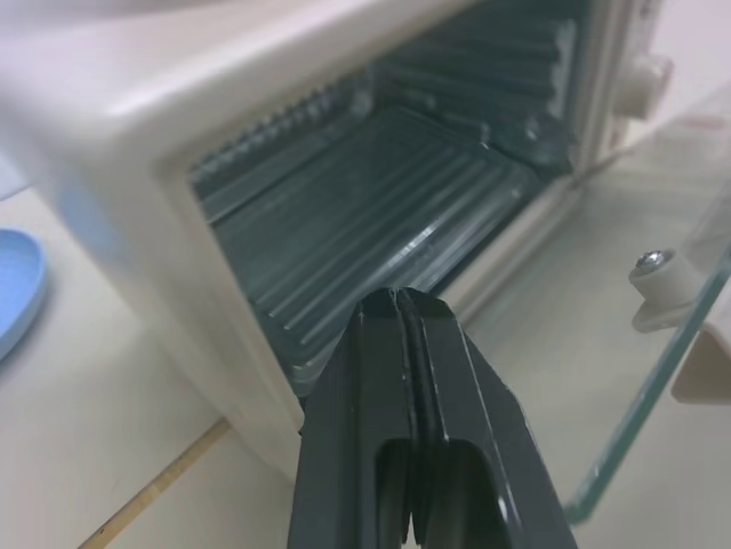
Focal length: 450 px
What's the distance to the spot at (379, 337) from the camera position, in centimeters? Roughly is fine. 7 centimetres
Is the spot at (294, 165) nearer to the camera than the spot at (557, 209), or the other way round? The spot at (557, 209)
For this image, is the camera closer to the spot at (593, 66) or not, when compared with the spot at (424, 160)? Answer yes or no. Yes
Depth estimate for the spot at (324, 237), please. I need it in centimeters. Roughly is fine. 28 centimetres
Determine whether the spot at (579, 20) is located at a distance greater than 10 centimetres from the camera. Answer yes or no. Yes
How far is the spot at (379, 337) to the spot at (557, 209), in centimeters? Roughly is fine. 23 centimetres
